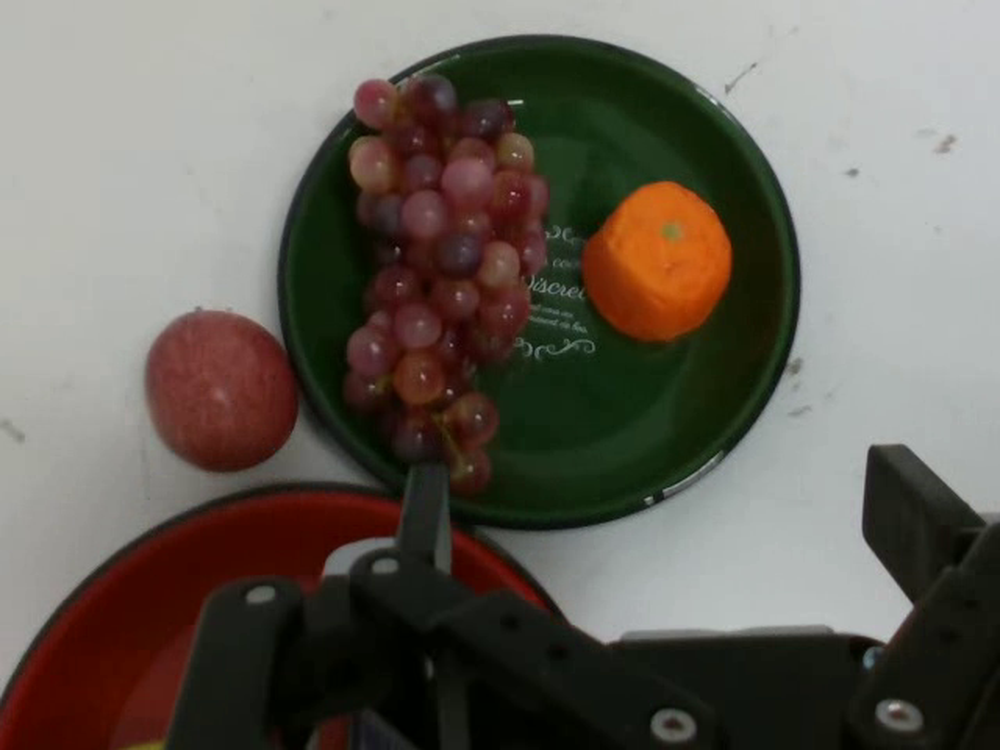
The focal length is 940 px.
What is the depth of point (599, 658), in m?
0.104
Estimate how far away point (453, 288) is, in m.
0.380
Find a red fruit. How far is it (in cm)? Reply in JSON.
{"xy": [224, 389], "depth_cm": 36.9}
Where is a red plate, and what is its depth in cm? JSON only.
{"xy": [142, 627], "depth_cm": 38.4}
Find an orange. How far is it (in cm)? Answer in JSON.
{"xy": [657, 260], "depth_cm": 38.5}
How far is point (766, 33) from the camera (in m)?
0.464
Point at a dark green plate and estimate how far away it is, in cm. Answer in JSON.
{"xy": [657, 424], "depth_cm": 41.2}
